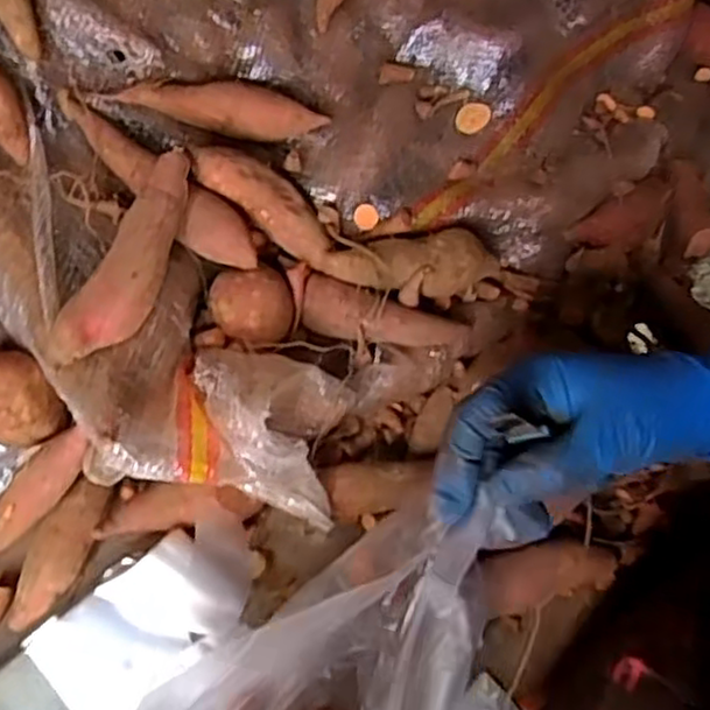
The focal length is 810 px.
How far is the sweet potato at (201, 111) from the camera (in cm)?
50.2
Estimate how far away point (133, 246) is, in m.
0.420
